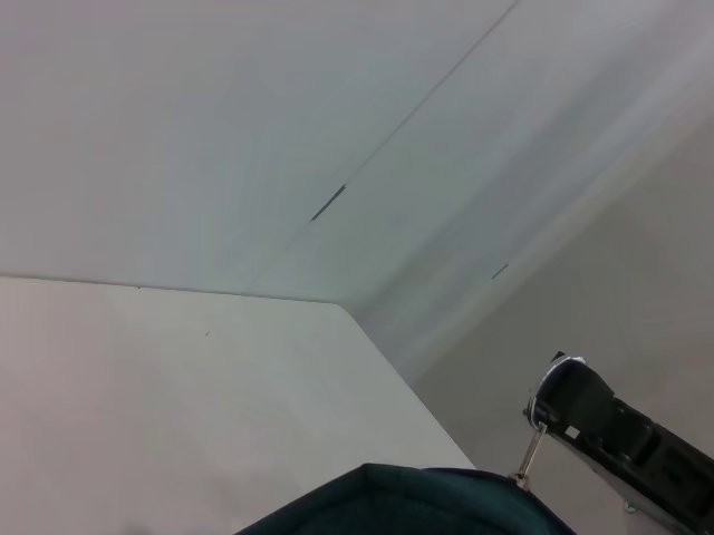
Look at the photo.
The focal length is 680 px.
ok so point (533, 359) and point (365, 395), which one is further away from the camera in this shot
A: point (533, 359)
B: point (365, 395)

A

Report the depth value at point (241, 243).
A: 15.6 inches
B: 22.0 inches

B

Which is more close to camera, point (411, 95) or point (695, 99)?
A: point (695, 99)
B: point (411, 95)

B

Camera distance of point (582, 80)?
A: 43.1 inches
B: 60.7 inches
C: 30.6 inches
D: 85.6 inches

C

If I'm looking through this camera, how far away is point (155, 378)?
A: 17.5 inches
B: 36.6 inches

A

